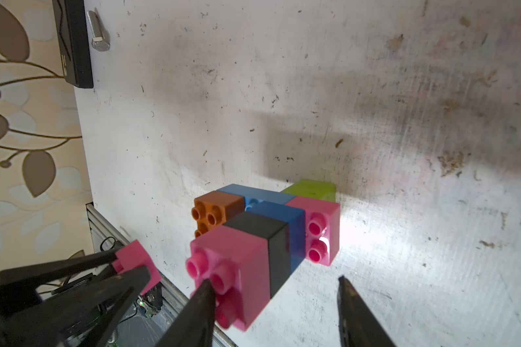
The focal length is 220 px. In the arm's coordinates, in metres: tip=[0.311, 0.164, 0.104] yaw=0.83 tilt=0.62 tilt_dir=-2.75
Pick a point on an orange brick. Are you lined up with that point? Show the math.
Orange brick: at (217, 206)
Where the gripper would land, going straight down: (324, 238)
Offset right in the picture ≈ -0.073 m
Offset up in the picture ≈ 0.012 m
Picture right, in the arm's axes = (cos(yaw), sin(yaw)) = (cos(0.83), sin(0.83)) = (0.675, 0.738)
Picture up, in the arm's axes = (-sin(yaw), cos(yaw)) = (-0.738, 0.675)
Move = offset right · picture right + offset up · picture up = -0.073 · (0.675, 0.738) + 0.012 · (-0.738, 0.675) = (-0.058, -0.046) m
New position = tip + move = (0.311, 0.164) + (-0.058, -0.046) = (0.253, 0.118) m
Length of the move = √((-0.058)² + (-0.046)²) = 0.074 m
Lined up (within 0.02 m)? 0.074 ≥ 0.02, so no
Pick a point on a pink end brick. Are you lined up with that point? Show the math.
Pink end brick: at (321, 211)
Where the gripper would land, going straight down: (324, 238)
Offset right in the picture ≈ -0.004 m
Offset up in the picture ≈ 0.015 m
Picture right, in the arm's axes = (cos(yaw), sin(yaw)) = (cos(0.83), sin(0.83)) = (0.675, 0.738)
Picture up, in the arm's axes = (-sin(yaw), cos(yaw)) = (-0.738, 0.675)
Move = offset right · picture right + offset up · picture up = -0.004 · (0.675, 0.738) + 0.015 · (-0.738, 0.675) = (-0.014, 0.007) m
New position = tip + move = (0.311, 0.164) + (-0.014, 0.007) = (0.297, 0.171) m
Length of the move = √((-0.014)² + 0.007²) = 0.016 m
Lined up (within 0.02 m)? 0.016 < 0.02, so yes
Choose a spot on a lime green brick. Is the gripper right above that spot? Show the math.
Lime green brick: at (308, 188)
Where the gripper would land, going straight down: (324, 238)
Offset right in the picture ≈ -0.028 m
Offset up in the picture ≈ 0.018 m
Picture right, in the arm's axes = (cos(yaw), sin(yaw)) = (cos(0.83), sin(0.83)) = (0.675, 0.738)
Picture up, in the arm's axes = (-sin(yaw), cos(yaw)) = (-0.738, 0.675)
Move = offset right · picture right + offset up · picture up = -0.028 · (0.675, 0.738) + 0.018 · (-0.738, 0.675) = (-0.032, -0.009) m
New position = tip + move = (0.311, 0.164) + (-0.032, -0.009) = (0.279, 0.155) m
Length of the move = √((-0.032)² + (-0.009)²) = 0.033 m
Lined up (within 0.02 m)? 0.033 ≥ 0.02, so no
